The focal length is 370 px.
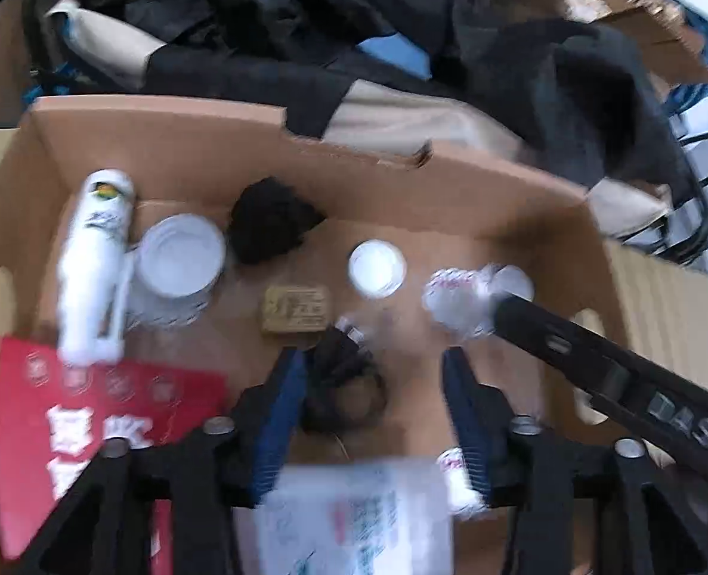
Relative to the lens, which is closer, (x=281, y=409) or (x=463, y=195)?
(x=281, y=409)

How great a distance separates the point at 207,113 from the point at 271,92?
0.12 m

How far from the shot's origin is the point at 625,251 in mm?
319

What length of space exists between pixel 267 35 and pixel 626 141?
0.30 metres

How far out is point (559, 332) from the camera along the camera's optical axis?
12.0 cm

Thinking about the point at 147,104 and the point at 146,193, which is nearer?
the point at 147,104

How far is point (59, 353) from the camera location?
0.10m

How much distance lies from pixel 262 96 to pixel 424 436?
24.5 centimetres

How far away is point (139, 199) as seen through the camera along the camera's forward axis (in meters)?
0.17

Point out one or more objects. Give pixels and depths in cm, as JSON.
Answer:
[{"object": "cardboard box", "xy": [314, 145], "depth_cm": 15.4}, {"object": "white cap", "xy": [376, 269], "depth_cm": 18.8}, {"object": "white tub", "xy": [179, 264], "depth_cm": 15.1}, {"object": "red label", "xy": [463, 300], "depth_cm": 21.4}, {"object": "small tan block", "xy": [296, 307], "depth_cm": 17.0}, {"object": "red carton", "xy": [93, 431], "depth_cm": 10.2}]

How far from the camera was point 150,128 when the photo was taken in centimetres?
12.8

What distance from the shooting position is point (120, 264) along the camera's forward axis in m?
0.13

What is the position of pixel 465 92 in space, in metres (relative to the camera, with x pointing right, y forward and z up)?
(0.113, 0.326, 0.199)

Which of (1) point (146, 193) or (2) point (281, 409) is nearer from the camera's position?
(2) point (281, 409)

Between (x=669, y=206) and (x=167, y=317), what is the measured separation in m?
0.59

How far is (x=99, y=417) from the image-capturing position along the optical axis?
0.10m

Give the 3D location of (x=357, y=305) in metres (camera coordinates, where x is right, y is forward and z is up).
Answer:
(0.002, 0.190, -0.009)

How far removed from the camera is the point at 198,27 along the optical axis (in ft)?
0.76
